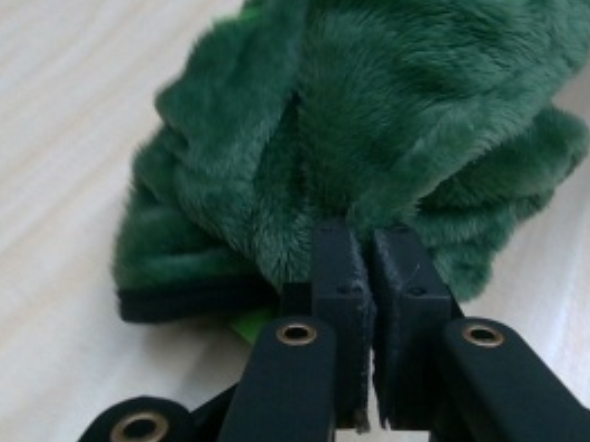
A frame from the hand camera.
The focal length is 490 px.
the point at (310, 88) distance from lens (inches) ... 5
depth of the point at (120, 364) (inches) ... 6
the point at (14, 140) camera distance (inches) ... 8
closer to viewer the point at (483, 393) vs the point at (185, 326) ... point at (483, 393)
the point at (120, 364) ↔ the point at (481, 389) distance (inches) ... 5
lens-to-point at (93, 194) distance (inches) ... 7
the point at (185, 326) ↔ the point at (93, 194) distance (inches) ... 3
